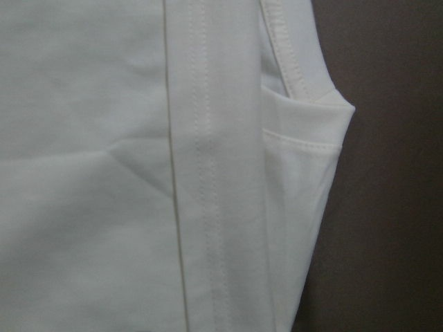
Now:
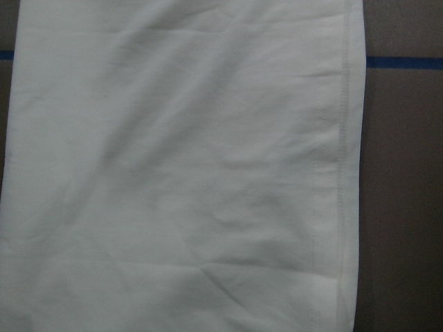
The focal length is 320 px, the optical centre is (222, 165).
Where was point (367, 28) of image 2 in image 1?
out of view
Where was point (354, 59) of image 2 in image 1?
out of view
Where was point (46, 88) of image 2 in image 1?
out of view
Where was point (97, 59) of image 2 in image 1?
out of view
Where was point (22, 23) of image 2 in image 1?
out of view
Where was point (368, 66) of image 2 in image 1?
out of view
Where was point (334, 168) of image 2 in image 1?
out of view
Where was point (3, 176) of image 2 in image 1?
out of view
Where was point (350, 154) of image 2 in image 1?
out of view
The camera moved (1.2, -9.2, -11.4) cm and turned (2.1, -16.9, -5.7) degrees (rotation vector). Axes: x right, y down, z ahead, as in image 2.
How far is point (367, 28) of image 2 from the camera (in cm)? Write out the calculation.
Same point in image 1: out of view, so can't triangulate
Estimated depth ~ 27.3 cm
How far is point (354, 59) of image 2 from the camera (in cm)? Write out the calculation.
Same point in image 1: out of view, so can't triangulate
Estimated depth ~ 27.0 cm
